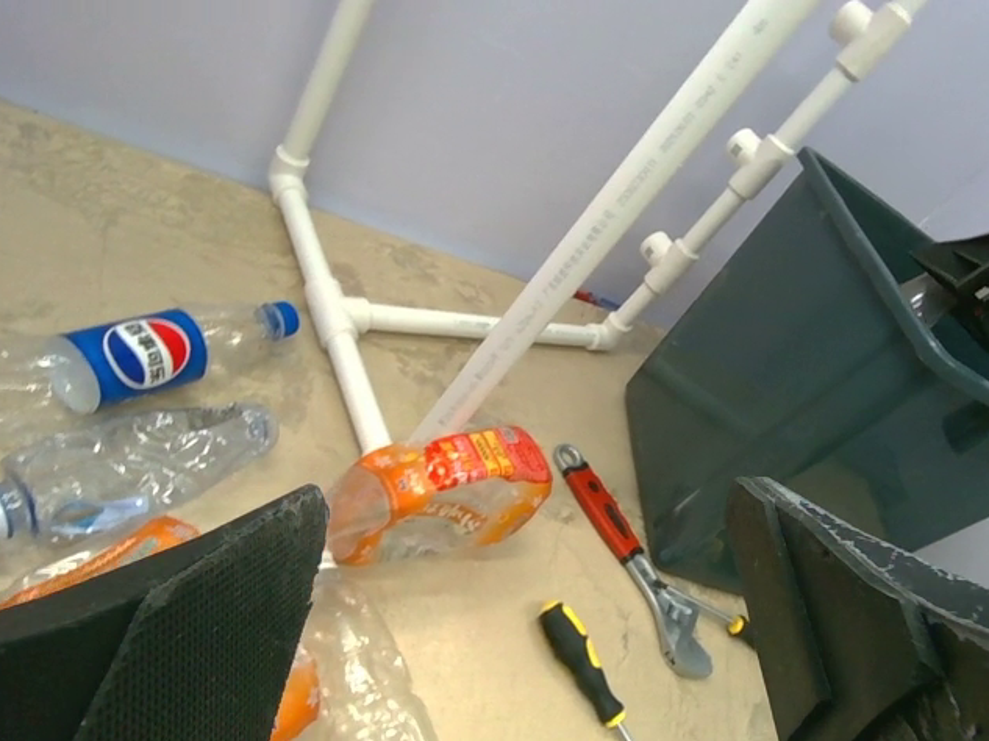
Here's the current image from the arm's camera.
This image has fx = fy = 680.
(1) In this image, how far are the gripper's fingertips from the bottle near (97, 477)? Give it in mm.
Solution: 375 millimetres
